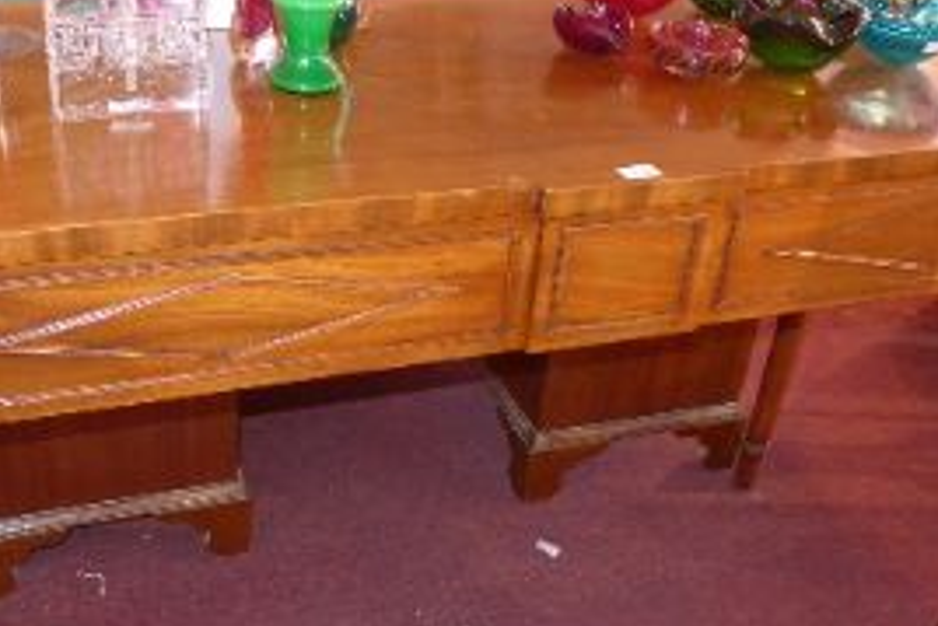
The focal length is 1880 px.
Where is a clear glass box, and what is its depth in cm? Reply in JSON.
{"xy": [127, 50], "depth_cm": 190.1}
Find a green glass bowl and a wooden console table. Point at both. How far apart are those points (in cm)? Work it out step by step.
Green glass bowl: pixel (799, 26), depth ≈ 206.9 cm
Wooden console table: pixel (397, 239), depth ≈ 180.6 cm
Gap in the image plane ≈ 50.6 cm
Depth gap = 206.9 - 180.6 = 26.3 cm
Distance = sqrt(gap in the image plane^2 + depth gap^2) = sqrt(50.6^2 + 26.3^2) = 57.0 cm
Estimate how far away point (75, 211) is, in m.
1.707
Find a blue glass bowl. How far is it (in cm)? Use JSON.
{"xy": [915, 26], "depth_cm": 212.8}
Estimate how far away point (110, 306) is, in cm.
174.2
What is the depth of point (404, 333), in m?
1.868
